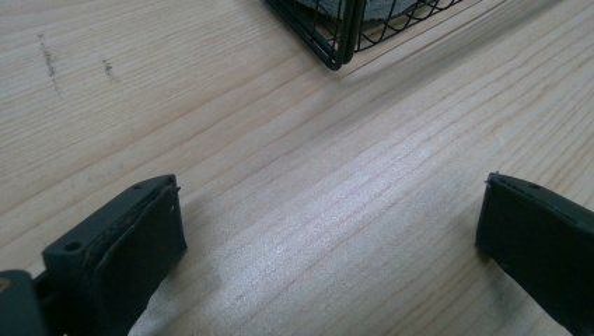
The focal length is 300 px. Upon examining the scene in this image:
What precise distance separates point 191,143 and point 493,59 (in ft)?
0.43

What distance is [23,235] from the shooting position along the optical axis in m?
0.10

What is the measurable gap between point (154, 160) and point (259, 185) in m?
0.04

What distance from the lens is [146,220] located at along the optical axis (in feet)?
0.22

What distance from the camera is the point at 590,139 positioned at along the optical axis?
0.11 meters

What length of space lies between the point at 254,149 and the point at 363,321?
6.6cm

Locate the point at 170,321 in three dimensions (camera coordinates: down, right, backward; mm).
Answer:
(44, -36, -87)

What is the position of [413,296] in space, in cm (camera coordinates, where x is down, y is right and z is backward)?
(3.8, 3.5, -8.9)

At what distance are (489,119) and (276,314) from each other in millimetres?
105

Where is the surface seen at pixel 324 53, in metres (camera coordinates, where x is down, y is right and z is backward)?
(-0.046, 0.012, -0.122)

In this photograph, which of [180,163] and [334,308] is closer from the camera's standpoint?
[334,308]

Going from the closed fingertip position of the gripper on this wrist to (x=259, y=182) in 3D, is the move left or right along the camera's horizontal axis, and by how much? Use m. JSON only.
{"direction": "left", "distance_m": 0.023}

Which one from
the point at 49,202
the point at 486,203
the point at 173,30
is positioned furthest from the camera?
the point at 173,30

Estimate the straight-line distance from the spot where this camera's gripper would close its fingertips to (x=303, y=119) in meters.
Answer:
0.03

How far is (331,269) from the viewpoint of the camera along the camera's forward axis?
93mm

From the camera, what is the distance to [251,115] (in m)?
0.12

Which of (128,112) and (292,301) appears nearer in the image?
(292,301)

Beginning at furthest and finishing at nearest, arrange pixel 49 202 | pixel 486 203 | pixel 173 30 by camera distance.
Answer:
pixel 173 30 > pixel 49 202 > pixel 486 203

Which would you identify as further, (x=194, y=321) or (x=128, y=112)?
(x=128, y=112)

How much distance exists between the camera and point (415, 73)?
0.417 ft

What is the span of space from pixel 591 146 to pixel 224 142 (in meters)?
0.14

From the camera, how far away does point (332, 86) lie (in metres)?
0.12

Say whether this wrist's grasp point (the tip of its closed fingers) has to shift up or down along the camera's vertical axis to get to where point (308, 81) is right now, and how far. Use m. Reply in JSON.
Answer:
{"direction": "up", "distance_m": 0.042}

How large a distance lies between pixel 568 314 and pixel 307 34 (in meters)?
0.12

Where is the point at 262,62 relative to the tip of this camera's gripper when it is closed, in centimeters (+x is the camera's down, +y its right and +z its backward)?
(-5.2, -2.5, -1.8)

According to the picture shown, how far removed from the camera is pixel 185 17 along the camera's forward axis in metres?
0.14

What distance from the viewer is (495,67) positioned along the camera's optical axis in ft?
0.42
